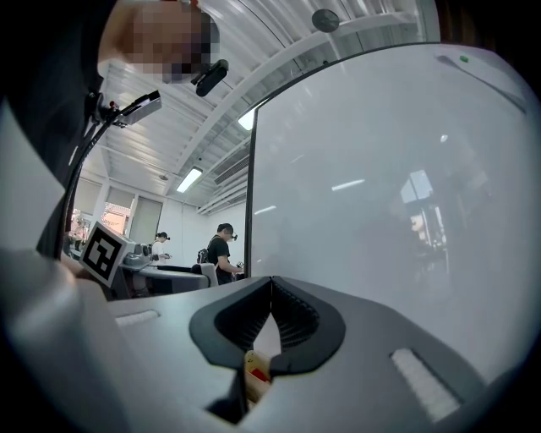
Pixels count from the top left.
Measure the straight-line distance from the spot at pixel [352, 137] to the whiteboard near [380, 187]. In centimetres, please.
10.3 centimetres.
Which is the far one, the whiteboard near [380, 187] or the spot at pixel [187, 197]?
The spot at pixel [187, 197].
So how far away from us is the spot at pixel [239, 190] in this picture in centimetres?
278.8 centimetres.
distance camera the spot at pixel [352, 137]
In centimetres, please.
17.9 centimetres.
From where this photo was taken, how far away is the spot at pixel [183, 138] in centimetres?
167.3 centimetres.
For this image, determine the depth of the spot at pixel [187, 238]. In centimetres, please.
362.2 centimetres.
